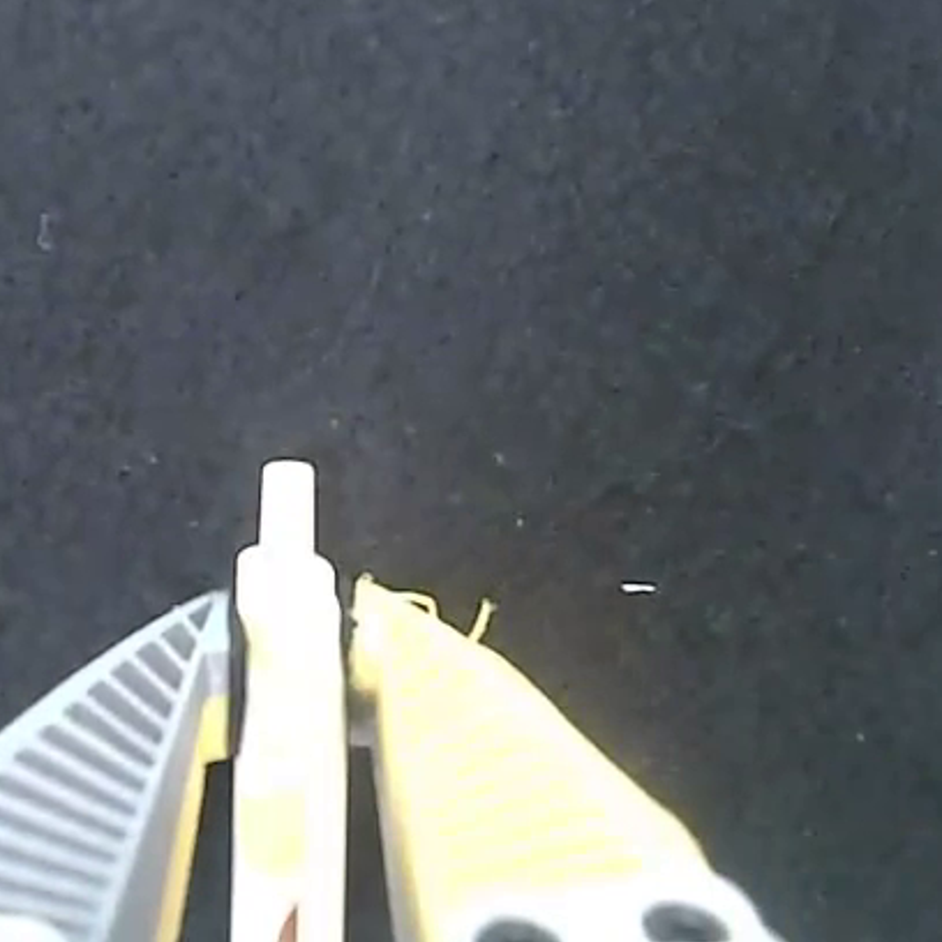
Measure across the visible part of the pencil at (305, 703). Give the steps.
Real size: about 1.1 cm
Edges: (243, 703), (345, 703)
Apparent size = 345 - 243 = 102 px
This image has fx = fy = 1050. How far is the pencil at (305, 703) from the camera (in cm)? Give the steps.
Depth = focal length * real size / apparent size = 1050 * 1.1 / 102 = 11.3 cm
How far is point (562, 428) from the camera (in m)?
0.133
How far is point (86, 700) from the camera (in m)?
0.100
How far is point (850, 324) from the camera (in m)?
0.135
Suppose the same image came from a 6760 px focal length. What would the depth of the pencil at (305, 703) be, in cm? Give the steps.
Depth = focal length * real size / apparent size = 6760 * 1.1 / 102 = 72.9 cm
